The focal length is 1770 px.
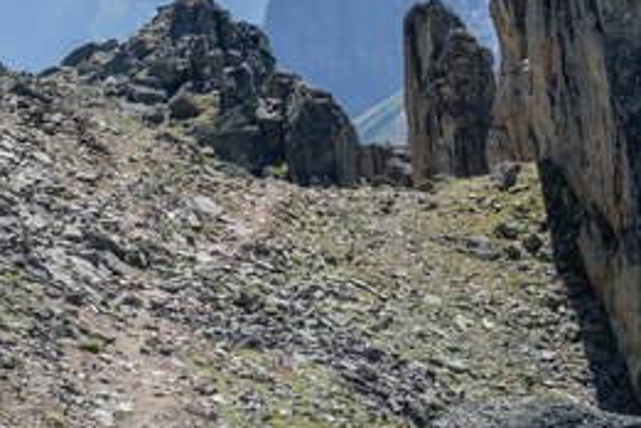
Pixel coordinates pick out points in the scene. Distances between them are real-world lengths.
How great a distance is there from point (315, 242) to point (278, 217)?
106 inches

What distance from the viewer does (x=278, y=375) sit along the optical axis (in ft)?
182

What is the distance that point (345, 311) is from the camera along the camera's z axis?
216ft

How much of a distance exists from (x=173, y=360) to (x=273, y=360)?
4.69 meters

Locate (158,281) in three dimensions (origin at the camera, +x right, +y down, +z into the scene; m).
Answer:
(-5.66, 2.36, 62.16)

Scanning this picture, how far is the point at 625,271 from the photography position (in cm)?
7000

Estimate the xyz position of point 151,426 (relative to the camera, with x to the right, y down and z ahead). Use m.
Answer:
(-4.39, 5.50, 46.19)

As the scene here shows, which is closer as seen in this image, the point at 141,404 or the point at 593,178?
the point at 141,404

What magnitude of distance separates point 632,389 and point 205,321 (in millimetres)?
18679

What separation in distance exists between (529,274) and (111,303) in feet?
77.2

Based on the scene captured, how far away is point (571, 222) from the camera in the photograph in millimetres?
77638

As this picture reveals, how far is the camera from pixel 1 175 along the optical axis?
6628cm

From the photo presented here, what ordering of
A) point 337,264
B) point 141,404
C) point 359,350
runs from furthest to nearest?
point 337,264, point 359,350, point 141,404

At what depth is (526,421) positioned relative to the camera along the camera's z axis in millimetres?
57088

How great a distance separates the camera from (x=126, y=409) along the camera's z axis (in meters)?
47.0

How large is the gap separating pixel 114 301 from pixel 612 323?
22604mm

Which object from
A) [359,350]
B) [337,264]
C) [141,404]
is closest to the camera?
[141,404]

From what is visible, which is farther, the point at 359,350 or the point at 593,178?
the point at 593,178

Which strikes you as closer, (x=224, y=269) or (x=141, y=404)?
(x=141, y=404)

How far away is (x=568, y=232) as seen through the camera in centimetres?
7728

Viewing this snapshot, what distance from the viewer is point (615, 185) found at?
71747mm

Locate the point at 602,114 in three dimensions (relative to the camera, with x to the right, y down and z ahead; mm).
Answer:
(11716, -4123, 72884)

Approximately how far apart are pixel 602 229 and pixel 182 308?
21.5m
